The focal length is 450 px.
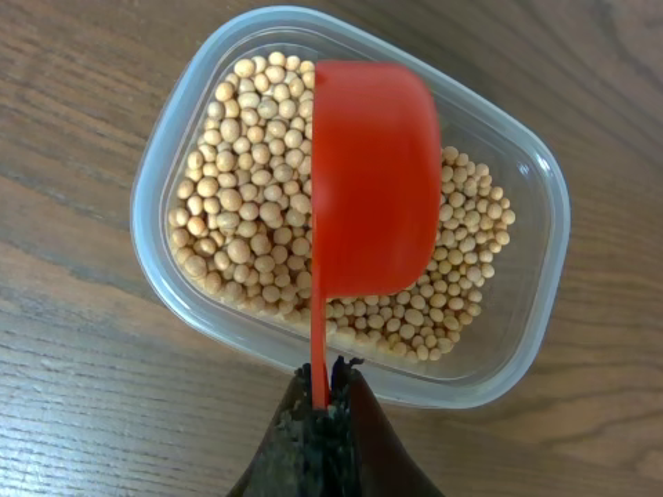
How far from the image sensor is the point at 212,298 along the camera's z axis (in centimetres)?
14.9

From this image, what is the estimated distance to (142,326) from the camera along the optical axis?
0.198 meters

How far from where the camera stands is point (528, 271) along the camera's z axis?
19.0cm

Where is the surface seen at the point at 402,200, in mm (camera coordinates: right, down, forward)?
(16, -11, 103)

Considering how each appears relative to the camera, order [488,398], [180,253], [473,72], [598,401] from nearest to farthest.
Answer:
[180,253] → [488,398] → [473,72] → [598,401]

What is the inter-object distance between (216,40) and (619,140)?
0.918ft

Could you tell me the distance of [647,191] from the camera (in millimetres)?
310

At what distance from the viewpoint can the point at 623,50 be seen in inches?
12.11

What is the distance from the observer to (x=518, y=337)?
0.180 m

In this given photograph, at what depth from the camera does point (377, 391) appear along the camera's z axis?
0.161 m

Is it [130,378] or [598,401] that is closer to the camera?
[130,378]

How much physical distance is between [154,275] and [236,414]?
105mm

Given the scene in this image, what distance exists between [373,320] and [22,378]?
0.492ft

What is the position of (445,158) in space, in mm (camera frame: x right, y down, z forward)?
(49, -39, 196)

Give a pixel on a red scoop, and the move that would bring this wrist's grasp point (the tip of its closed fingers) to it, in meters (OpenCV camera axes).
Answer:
(373,180), offset (0.013, -0.050, 0.006)

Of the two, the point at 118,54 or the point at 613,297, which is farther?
the point at 613,297

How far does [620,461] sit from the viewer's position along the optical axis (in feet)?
0.957

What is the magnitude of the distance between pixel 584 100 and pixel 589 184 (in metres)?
0.055
